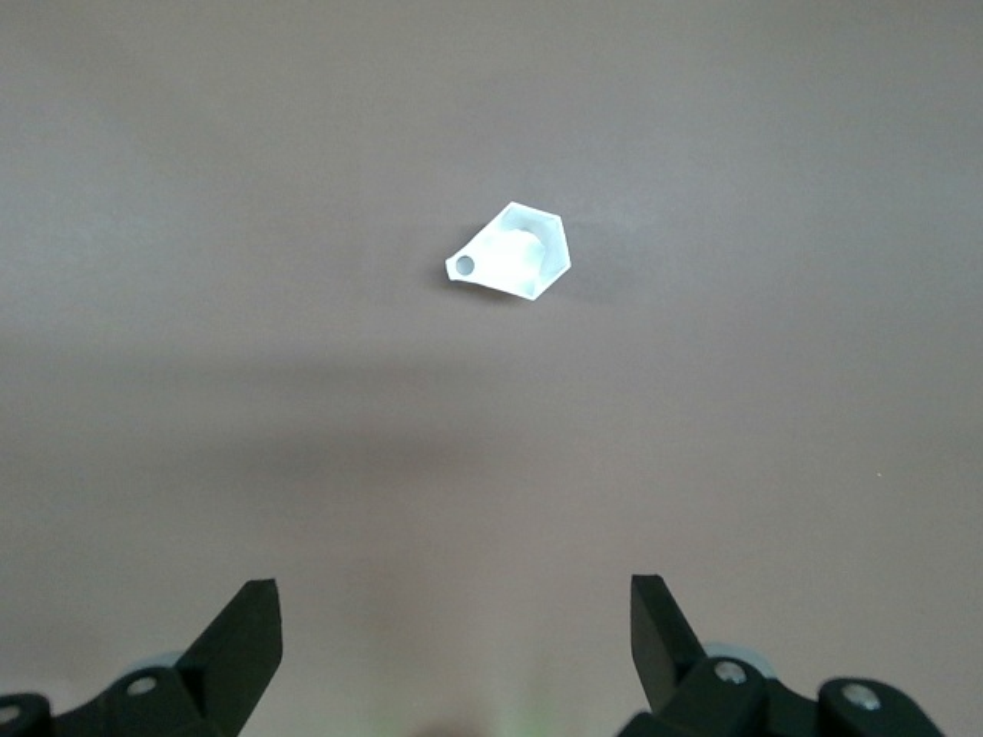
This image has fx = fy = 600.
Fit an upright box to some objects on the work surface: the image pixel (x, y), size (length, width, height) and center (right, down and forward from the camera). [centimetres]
white plastic bracket: [524, 249]; [11.4, 8.6, 3.5]; [2.3, -11.0, 60.2] cm

